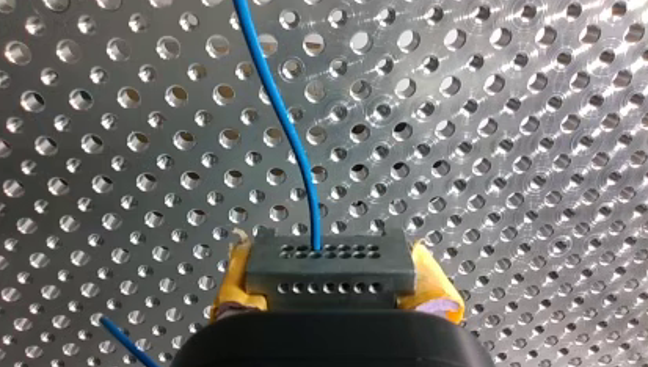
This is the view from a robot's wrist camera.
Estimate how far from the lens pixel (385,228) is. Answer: Around 0.246 m.
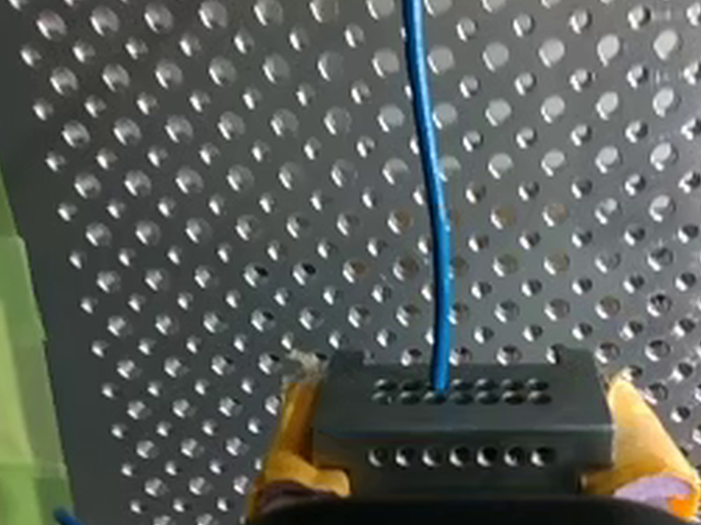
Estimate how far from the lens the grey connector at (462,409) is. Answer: Around 0.117 m.
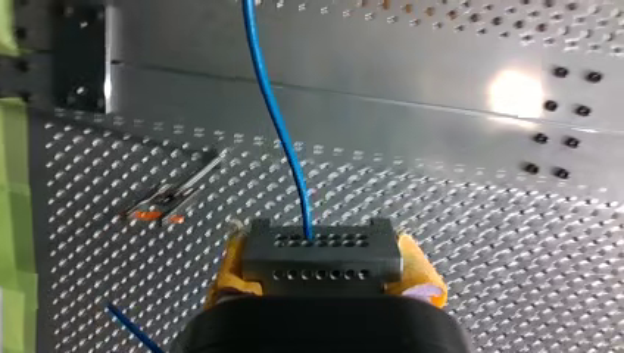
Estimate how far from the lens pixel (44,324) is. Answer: Around 0.517 m.
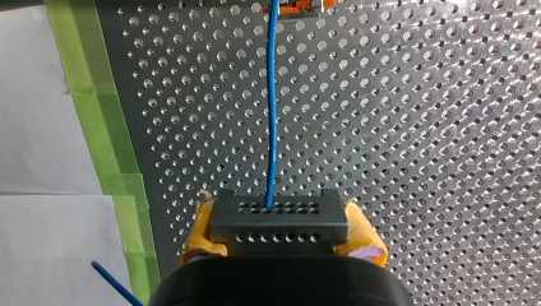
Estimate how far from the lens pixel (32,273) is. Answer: Around 0.519 m.
